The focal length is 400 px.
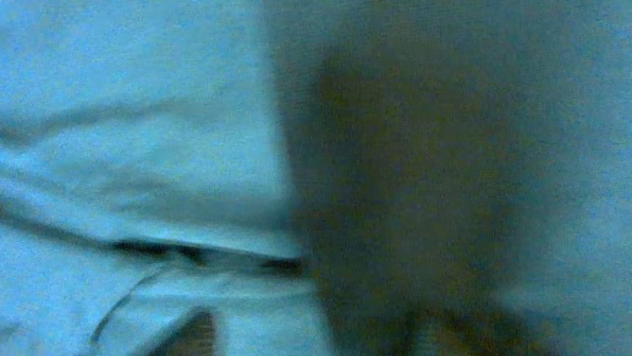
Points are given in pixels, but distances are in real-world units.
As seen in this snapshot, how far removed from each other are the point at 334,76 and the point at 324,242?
0.066m

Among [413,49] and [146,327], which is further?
[146,327]

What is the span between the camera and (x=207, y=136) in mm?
164

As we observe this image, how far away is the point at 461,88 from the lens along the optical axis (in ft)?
0.464

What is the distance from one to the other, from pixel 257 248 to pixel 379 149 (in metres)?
0.065

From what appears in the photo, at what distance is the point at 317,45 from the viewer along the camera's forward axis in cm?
14.7

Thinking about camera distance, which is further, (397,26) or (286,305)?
(286,305)

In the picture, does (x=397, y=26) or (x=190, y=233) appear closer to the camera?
(x=397, y=26)

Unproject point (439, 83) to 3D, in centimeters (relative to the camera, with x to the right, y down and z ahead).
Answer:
(4.4, -3.4, 14.2)

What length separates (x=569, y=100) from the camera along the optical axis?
5.24 inches

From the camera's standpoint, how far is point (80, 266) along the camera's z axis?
17.6cm

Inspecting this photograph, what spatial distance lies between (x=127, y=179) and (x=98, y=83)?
4.2cm

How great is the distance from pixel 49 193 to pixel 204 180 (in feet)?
0.247

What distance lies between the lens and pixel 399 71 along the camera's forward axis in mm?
143

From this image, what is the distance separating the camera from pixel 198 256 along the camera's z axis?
17.6 cm

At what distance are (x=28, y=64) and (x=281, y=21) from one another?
11.7 centimetres

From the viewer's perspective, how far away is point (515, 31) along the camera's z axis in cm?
13.3

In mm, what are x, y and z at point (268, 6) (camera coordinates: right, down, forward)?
(-18, -63, 148)

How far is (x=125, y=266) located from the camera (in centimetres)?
17.2

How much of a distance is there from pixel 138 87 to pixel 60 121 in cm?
4.3

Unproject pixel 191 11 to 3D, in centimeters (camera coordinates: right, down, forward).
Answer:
(-4.8, -6.4, 15.3)
